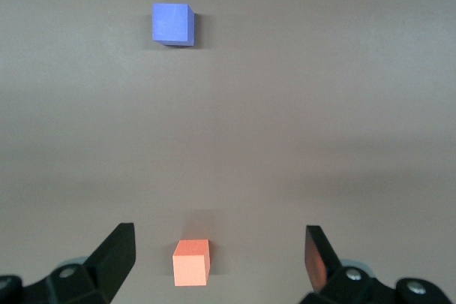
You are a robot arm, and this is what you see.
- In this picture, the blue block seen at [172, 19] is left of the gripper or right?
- left
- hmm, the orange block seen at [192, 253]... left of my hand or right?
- left
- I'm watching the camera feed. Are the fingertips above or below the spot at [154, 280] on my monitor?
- above
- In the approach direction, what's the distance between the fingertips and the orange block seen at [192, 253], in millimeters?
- 372 mm
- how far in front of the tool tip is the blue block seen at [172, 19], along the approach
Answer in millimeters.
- 344 mm
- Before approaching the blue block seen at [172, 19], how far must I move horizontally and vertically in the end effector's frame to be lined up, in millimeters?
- left by 101 mm, up by 198 mm
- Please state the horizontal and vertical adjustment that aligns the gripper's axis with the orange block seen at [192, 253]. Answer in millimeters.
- left by 82 mm, down by 233 mm
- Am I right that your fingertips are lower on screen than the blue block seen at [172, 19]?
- yes
